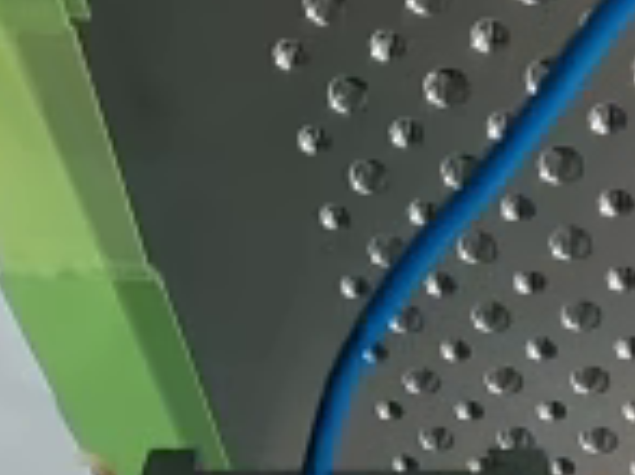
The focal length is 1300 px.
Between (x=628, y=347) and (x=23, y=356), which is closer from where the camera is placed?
(x=628, y=347)

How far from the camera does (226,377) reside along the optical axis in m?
0.33

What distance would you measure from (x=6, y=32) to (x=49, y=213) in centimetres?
4.9

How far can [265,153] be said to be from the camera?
0.935ft

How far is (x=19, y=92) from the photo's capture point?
29.0cm

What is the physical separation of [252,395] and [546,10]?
0.436 ft

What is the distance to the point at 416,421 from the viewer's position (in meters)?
0.33

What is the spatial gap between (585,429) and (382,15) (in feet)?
0.40

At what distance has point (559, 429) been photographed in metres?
0.32

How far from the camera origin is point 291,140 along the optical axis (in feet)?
0.92

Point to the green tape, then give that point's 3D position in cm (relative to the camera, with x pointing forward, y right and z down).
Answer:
(49,304), at (33.1, -6.8, 1.7)

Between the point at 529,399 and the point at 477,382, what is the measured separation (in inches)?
0.53

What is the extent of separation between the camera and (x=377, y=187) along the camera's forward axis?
0.29 metres

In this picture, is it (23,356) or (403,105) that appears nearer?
(403,105)

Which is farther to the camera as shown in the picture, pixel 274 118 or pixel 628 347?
pixel 628 347

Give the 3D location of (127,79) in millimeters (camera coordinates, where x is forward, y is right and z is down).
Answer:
(282, -40, -33)

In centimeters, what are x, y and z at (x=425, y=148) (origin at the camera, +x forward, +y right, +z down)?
(27.6, 2.3, -1.8)

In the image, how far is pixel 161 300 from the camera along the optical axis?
321mm
